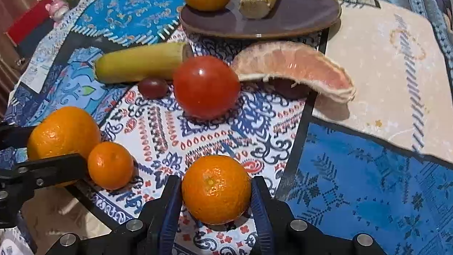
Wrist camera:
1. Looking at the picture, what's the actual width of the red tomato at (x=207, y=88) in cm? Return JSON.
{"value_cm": 4.4}
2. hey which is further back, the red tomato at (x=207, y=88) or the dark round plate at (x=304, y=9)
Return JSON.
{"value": "dark round plate"}
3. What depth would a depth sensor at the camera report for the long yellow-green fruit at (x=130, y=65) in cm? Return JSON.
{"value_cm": 20.0}
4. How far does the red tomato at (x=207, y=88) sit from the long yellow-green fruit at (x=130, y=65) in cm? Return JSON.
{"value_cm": 9.8}
